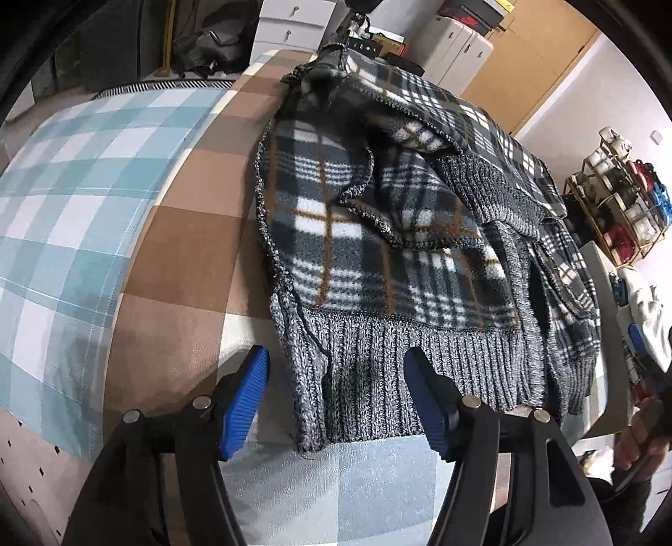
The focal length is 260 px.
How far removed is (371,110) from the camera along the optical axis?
0.168 m

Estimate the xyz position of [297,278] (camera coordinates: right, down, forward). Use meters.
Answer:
(-0.020, -0.004, 0.141)

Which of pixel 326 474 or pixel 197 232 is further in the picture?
pixel 197 232

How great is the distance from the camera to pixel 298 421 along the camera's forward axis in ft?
0.364

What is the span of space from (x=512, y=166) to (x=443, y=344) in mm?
316

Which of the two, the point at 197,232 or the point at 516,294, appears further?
the point at 516,294

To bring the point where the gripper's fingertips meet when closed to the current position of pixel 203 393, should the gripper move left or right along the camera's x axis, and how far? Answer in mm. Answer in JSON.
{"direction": "left", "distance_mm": 66}

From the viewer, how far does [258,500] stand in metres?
0.094

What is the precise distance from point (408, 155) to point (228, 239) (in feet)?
0.505

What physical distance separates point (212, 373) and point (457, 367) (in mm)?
147

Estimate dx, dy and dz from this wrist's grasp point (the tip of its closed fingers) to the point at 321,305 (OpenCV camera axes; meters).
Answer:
(-0.007, -0.024, 0.010)

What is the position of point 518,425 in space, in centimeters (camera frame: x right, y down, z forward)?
(6.2, 4.8, 6.2)

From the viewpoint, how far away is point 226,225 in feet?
0.495

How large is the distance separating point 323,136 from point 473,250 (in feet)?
0.512

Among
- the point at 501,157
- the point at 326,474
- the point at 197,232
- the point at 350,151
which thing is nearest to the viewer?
the point at 326,474

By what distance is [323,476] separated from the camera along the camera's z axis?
110mm

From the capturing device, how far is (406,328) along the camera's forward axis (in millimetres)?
149

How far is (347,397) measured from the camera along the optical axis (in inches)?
4.98

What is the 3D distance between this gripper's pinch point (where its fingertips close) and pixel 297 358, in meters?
0.020

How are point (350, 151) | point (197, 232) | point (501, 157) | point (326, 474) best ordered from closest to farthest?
point (326, 474)
point (197, 232)
point (350, 151)
point (501, 157)

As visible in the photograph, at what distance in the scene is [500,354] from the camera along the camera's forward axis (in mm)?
164

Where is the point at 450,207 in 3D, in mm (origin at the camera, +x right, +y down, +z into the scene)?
(77, -53, 156)

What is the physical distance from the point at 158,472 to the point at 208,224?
0.140 m

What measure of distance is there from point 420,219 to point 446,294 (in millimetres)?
55

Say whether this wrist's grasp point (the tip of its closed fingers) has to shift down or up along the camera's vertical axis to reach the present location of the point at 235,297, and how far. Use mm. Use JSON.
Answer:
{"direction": "up", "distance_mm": 28}

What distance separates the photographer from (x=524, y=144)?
1.396 metres

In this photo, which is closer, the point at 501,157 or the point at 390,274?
the point at 390,274
